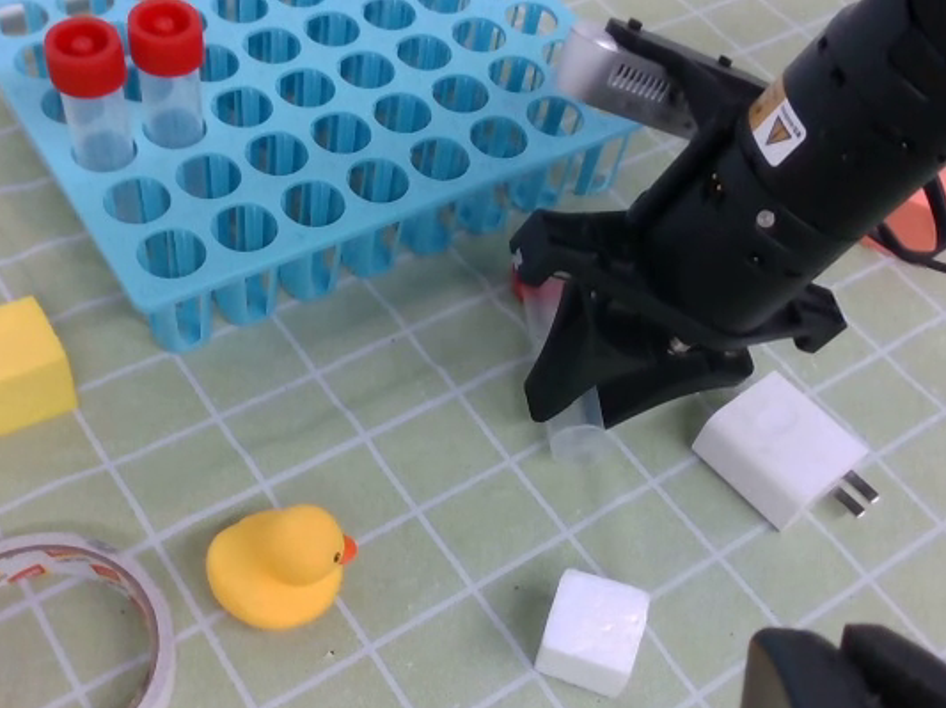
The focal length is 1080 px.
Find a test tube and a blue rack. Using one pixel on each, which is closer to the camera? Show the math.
Test tube: at (86, 62), depth ~ 41.2 cm
Blue rack: at (382, 125), depth ~ 49.3 cm
Depths: 41.2 < 49.3
Closer to the camera: test tube
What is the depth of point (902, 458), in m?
0.49
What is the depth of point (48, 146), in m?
0.47
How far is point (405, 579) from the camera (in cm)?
42.6
